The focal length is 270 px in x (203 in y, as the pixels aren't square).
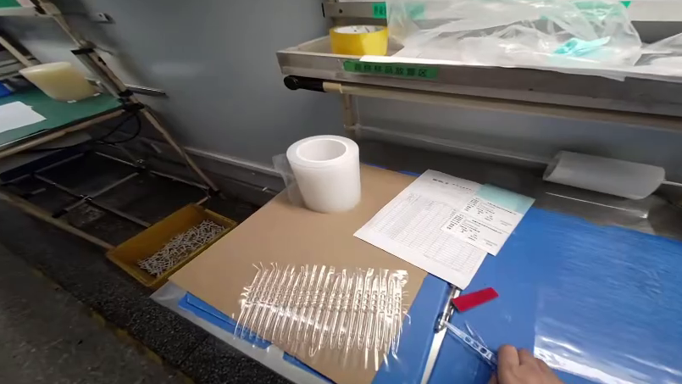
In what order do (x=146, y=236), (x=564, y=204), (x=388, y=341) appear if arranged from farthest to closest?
(x=146, y=236) → (x=564, y=204) → (x=388, y=341)

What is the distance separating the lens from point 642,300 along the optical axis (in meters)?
0.363

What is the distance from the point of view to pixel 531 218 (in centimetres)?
49.7

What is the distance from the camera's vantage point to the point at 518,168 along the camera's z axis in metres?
0.619

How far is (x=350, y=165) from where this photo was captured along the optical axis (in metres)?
0.459

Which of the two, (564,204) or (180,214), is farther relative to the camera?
(180,214)

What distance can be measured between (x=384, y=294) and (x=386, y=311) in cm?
2.9

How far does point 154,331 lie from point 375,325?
4.519 ft

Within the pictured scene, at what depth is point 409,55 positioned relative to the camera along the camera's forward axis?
44.4cm

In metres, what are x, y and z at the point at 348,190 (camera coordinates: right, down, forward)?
(0.016, -0.004, 0.502)

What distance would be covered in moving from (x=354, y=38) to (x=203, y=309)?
592mm

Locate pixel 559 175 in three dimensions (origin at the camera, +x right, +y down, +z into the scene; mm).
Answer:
(444, -44, 516)

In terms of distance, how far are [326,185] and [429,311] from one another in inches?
11.92

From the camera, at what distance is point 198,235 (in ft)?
5.321

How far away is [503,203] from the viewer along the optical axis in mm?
525

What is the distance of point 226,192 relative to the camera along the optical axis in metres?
1.764

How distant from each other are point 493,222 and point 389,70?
1.281ft

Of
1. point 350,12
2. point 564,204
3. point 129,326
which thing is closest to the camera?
point 350,12

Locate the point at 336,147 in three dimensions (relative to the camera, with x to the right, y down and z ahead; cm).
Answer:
(-0.5, -10.0, 45.2)

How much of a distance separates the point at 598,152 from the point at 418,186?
38.9cm

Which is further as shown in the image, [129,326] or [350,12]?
[129,326]

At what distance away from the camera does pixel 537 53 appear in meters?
0.267
